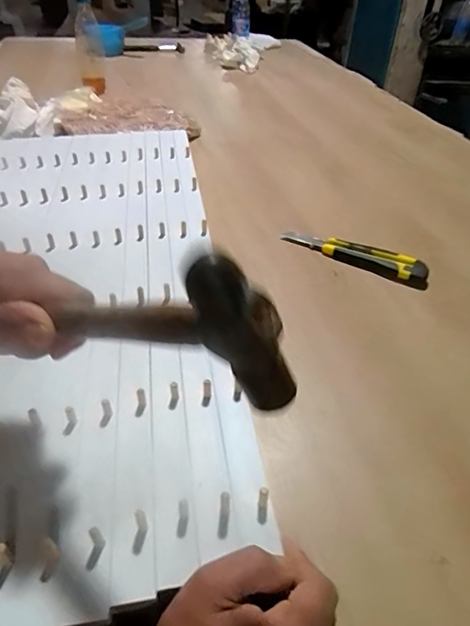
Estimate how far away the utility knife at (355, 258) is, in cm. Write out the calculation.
Edges: (283, 234), (428, 284)
Physical size parallel to the image plane ≈ 20.9 cm
Size in pixels = √((428 − 283)² + (284 − 234)²) = 153 px
Focal length ≈ 440 px
Distance = focal length × physical size ÷ size in pixels = 440 × 20.9 ÷ 153 = 60.1 cm
